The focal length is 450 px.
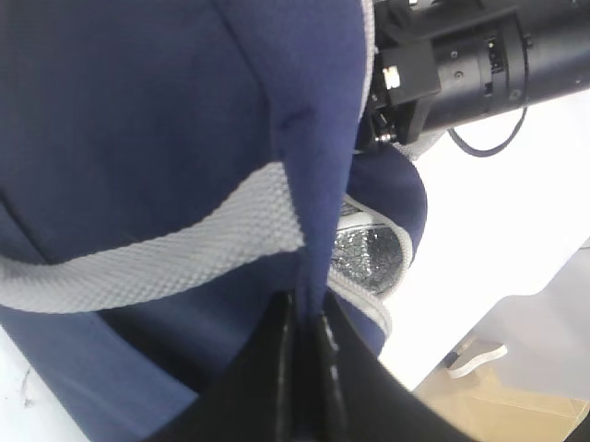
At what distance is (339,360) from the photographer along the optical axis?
0.274ft

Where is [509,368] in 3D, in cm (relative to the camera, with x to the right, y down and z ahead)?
(60.3, 45.7, 129.1)

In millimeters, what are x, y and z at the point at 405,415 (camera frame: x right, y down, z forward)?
(16, 30, 67)

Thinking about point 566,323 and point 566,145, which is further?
point 566,323

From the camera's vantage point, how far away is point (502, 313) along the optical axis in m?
1.175

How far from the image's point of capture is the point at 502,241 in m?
0.413

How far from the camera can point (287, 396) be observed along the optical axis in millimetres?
76

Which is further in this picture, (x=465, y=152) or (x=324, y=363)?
(x=465, y=152)

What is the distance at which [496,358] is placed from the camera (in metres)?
1.301

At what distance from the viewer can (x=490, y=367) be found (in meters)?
1.366

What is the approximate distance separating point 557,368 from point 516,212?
0.923 meters

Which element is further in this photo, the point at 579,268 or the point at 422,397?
the point at 422,397

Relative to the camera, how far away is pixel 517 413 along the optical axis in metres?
1.385

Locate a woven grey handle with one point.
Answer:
(158,261)

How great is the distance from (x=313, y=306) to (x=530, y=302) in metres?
1.139

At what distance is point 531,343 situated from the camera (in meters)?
1.154

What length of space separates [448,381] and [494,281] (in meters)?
1.026

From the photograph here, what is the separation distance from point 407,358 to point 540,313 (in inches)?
35.35
